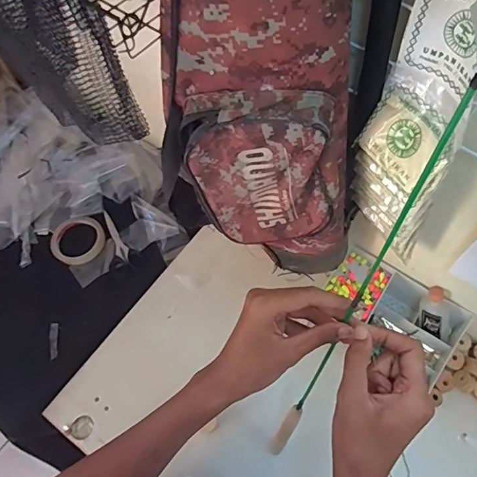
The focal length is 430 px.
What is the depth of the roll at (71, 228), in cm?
82.1
